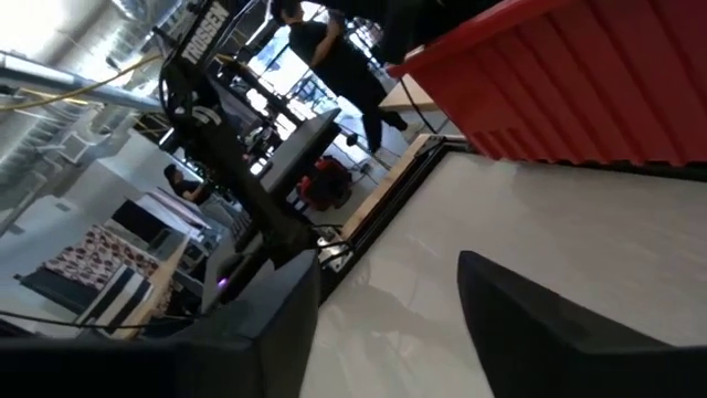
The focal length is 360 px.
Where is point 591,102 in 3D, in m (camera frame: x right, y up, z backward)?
(0.207, 0.087, -0.311)

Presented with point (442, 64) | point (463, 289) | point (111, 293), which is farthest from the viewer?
point (111, 293)

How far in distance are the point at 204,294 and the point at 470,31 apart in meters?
1.21

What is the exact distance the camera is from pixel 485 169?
0.59 m

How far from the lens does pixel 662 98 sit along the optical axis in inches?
10.37

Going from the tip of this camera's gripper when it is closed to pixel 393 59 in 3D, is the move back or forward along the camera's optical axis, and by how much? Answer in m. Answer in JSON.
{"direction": "forward", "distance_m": 0.243}

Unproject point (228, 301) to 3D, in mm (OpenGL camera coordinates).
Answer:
(-398, -312, -1115)

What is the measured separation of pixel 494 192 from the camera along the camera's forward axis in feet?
1.75

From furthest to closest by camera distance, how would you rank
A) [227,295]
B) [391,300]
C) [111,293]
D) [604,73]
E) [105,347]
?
[111,293] > [227,295] > [391,300] > [604,73] > [105,347]

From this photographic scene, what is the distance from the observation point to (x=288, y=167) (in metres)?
1.16

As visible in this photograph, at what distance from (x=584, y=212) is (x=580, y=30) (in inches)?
8.37

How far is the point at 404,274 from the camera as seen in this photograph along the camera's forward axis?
56.7cm

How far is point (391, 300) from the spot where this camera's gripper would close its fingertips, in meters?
0.46

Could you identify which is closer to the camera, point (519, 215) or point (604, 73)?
point (604, 73)

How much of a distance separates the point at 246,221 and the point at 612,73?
118.5cm

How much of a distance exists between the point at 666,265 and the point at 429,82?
11.90 inches

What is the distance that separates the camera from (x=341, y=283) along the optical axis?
69.8cm

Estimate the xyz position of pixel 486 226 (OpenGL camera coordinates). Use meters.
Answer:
(0.183, -0.035, -0.500)

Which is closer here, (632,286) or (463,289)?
(463,289)

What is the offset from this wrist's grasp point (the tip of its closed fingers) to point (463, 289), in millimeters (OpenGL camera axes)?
(20, -7, 7)

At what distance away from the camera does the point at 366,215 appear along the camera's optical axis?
2.563 ft

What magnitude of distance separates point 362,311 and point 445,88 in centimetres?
36.4

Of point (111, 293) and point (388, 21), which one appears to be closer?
point (388, 21)

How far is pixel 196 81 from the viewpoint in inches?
18.75

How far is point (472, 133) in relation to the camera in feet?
1.64

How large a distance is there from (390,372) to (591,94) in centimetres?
37.7

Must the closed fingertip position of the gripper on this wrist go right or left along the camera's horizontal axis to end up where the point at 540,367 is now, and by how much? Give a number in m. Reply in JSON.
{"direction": "right", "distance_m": 0.024}
